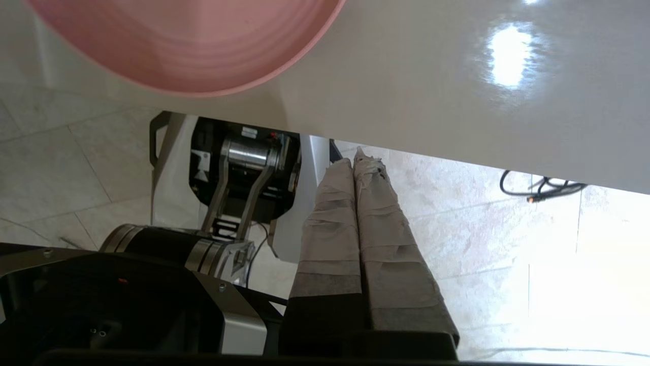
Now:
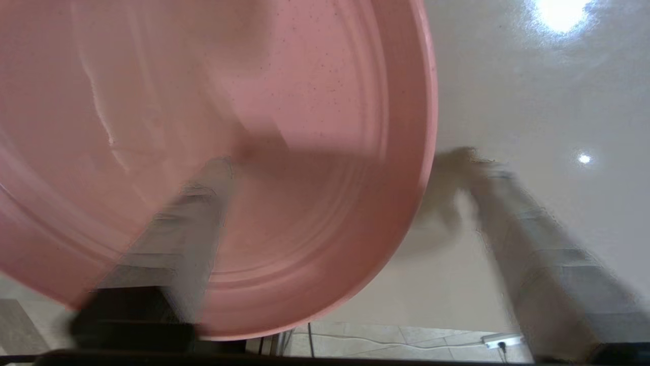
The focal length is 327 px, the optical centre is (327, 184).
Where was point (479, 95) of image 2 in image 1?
out of view
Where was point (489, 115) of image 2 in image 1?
out of view
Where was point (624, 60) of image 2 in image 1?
out of view
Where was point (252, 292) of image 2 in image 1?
[231, 59]
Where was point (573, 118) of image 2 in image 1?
out of view
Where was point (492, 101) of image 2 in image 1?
out of view
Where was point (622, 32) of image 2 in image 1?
out of view
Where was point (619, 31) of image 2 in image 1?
out of view
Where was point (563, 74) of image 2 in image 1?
out of view
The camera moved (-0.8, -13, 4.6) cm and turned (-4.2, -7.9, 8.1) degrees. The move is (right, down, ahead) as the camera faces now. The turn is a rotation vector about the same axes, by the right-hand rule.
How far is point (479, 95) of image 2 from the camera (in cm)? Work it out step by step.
In image 1: out of view, so can't triangulate
Depth by eye ~ 10.3 cm
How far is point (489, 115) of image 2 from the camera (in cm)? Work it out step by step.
In image 1: out of view, so can't triangulate
Depth by eye ~ 10.6 cm
